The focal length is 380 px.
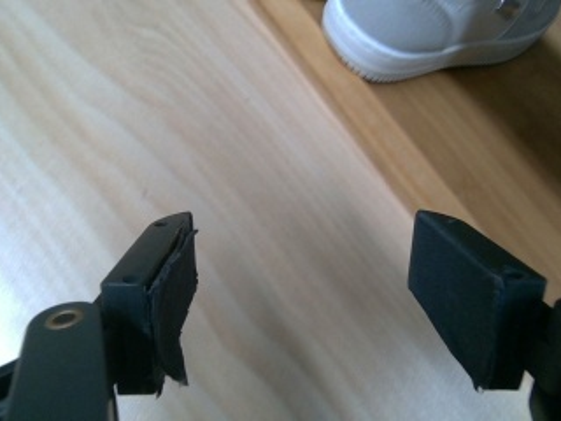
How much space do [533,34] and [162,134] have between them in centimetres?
21.9

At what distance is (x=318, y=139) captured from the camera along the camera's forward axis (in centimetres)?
19.4

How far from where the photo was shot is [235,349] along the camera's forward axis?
151 mm

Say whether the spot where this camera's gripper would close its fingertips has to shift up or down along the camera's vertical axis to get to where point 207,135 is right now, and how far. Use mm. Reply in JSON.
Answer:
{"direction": "up", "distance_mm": 42}

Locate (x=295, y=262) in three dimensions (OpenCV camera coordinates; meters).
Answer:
(0.006, 0.023, 0.169)

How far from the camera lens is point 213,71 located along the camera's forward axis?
19.5 centimetres

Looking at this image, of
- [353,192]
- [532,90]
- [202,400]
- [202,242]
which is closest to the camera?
[202,400]

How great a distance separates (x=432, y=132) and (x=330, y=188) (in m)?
0.069

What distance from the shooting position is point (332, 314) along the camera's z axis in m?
0.164

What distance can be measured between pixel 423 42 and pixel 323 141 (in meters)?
0.067

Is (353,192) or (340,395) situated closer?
(340,395)

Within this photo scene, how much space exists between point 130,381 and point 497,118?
233 mm

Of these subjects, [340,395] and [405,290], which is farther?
[405,290]

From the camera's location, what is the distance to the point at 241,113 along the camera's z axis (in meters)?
0.190

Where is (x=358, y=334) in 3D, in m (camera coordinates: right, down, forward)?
(0.033, 0.053, 0.163)

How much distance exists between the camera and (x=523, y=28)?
21.4cm

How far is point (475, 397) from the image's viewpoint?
16.3 cm

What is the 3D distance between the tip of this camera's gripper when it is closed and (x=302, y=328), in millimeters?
63

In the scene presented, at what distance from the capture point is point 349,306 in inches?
6.57

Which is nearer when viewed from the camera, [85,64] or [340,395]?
[340,395]

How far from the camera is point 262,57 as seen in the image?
0.670ft

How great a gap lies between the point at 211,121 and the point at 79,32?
80 millimetres

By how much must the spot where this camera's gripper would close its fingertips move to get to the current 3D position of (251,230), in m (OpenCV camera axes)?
(-0.019, 0.003, 0.057)

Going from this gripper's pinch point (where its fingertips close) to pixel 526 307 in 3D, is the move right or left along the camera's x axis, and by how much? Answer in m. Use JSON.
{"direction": "right", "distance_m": 0.037}

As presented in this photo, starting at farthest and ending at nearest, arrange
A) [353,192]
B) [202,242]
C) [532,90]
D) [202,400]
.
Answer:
[532,90], [353,192], [202,242], [202,400]

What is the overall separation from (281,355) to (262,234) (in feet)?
0.168

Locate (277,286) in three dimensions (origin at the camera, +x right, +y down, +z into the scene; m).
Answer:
(-0.001, 0.033, 0.163)
